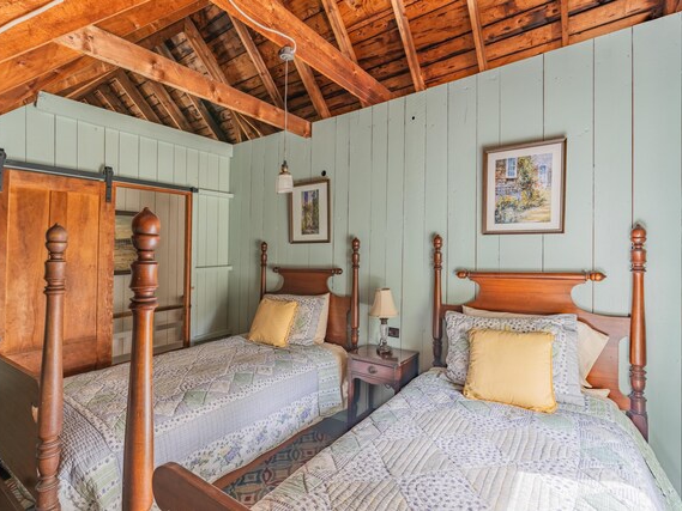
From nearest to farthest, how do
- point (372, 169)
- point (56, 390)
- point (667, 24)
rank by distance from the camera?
point (56, 390) < point (667, 24) < point (372, 169)

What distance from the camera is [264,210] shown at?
3835mm

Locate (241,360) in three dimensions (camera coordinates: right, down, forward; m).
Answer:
(-0.72, 0.76, 2.56)

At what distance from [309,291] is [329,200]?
879 millimetres

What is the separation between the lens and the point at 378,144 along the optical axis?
306cm

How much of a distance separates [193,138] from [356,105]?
1765 mm

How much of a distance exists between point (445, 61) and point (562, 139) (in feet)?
3.57

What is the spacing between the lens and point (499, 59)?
2.61 m

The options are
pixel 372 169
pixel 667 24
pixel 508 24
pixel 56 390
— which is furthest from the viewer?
pixel 372 169

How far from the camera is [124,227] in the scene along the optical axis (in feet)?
14.7

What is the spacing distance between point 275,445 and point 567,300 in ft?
6.62

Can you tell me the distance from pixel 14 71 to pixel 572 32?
3.18 m

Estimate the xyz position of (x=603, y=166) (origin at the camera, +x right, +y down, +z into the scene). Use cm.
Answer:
(157, -53, 218)

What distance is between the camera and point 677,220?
6.55 feet

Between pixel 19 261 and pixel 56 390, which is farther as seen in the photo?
pixel 19 261

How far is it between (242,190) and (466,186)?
248cm

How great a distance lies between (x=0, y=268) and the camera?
8.22 feet

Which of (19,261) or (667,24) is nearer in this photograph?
(667,24)

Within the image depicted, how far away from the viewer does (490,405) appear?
6.02 ft

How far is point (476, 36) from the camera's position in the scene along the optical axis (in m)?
2.48

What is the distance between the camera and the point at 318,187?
3.39m

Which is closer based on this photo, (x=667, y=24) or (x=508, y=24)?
(x=667, y=24)

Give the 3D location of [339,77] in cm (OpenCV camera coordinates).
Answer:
(-1, -134, 269)
